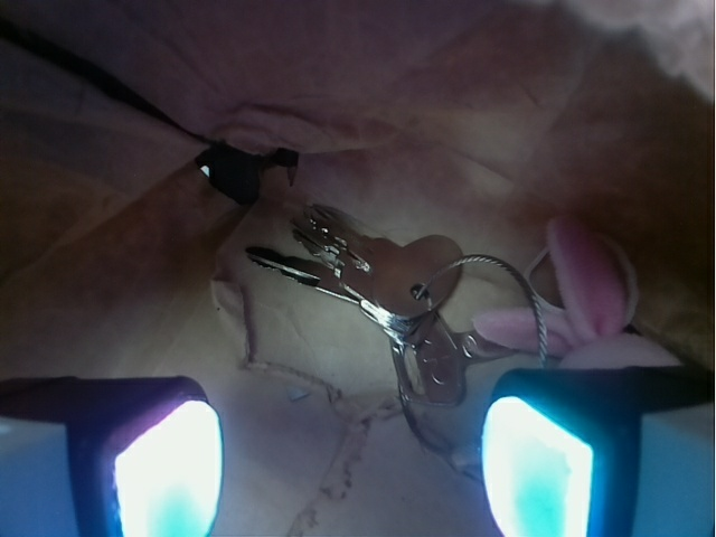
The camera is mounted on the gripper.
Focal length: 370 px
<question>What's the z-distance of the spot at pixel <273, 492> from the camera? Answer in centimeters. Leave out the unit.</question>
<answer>10.5</answer>
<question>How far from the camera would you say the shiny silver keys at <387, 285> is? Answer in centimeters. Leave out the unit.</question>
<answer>11.8</answer>
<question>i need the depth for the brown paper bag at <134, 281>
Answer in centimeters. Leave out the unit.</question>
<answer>12.8</answer>
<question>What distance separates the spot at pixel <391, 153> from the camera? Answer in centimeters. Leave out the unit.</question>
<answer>11.7</answer>
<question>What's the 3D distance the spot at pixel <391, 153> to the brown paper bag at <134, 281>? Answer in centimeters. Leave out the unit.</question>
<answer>9.8</answer>
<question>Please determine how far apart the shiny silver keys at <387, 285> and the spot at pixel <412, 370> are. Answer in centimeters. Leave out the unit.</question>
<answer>2.7</answer>
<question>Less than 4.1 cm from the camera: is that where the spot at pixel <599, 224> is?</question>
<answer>no</answer>
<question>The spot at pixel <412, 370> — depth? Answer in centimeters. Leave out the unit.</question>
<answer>11.2</answer>
